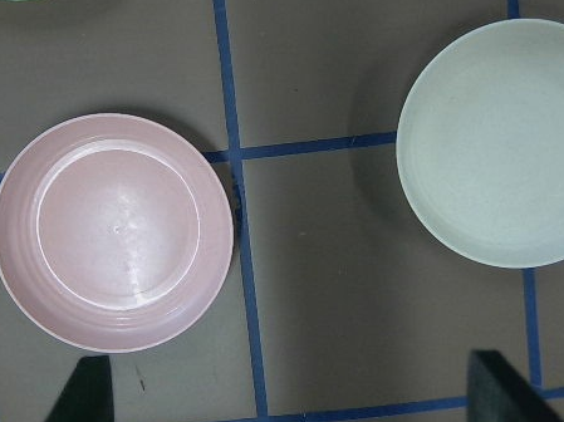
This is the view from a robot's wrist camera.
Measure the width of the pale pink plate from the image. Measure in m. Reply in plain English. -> Just about 0.201 metres.
